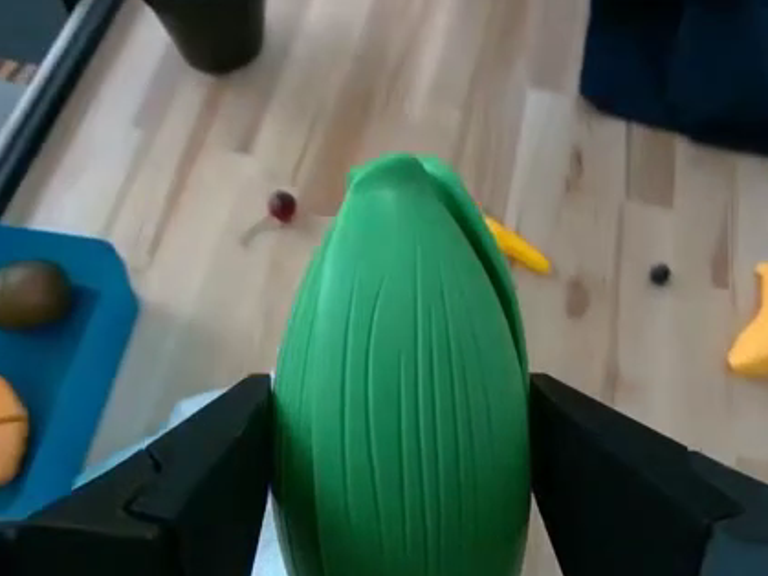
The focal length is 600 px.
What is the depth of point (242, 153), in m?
0.517
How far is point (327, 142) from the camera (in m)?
0.520
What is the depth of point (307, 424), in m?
0.088
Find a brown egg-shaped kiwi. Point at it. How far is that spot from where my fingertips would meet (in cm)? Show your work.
Where the fingertips would meet: at (408, 406), depth ≈ 11.0 cm
Brown egg-shaped kiwi: at (26, 290), depth ≈ 41.9 cm
Forward = object depth - fingertip depth = 41.9 - 11.0 = 30.9 cm
Right of the fingertips ≈ -24.2 cm
Down from the fingertips ≈ -2.7 cm
Total distance = √(forward² + right² + down²) = √(30.9² + (-24.2)² + (-2.7)²) = 39.3 cm
